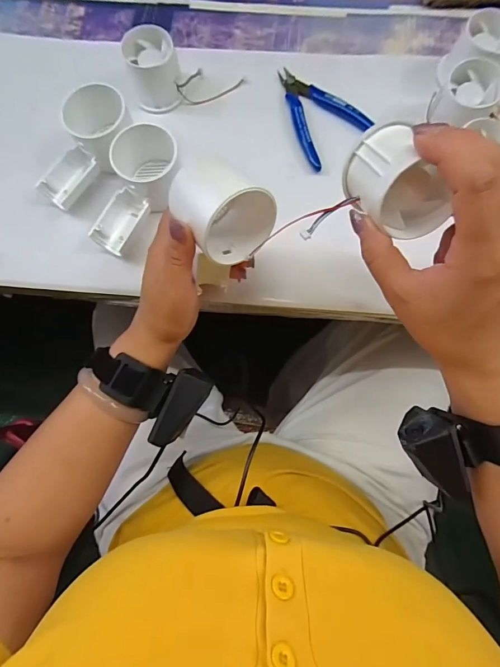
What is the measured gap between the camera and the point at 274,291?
1.185 ft

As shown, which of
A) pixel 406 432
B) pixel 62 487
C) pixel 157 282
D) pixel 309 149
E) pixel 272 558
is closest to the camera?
pixel 272 558

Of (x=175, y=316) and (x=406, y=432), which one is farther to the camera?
(x=175, y=316)

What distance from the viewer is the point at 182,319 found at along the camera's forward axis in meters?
0.29

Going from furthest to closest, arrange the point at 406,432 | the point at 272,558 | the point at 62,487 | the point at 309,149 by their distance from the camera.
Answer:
the point at 309,149, the point at 62,487, the point at 406,432, the point at 272,558

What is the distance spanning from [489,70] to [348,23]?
174 millimetres

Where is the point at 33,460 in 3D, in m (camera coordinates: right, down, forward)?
(-0.169, 0.099, 0.289)

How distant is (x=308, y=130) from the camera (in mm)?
377

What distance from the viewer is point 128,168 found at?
1.206 feet

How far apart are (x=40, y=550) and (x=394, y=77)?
0.56 meters

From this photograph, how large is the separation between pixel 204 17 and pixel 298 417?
499mm

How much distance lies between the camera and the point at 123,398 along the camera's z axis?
0.30m

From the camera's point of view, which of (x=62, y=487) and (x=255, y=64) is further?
(x=255, y=64)

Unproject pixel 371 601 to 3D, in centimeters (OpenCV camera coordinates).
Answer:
(6.8, 15.0, 20.7)

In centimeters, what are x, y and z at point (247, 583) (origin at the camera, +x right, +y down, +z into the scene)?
(-0.1, 14.0, 20.6)

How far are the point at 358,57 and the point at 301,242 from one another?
0.23m

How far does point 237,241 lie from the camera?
284 millimetres

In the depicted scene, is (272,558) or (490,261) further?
(272,558)

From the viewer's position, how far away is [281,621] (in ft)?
0.62

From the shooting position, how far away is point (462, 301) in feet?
0.66

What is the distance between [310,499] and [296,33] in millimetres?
500

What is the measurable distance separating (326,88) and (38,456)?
447 mm

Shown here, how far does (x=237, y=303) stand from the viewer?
0.36 meters
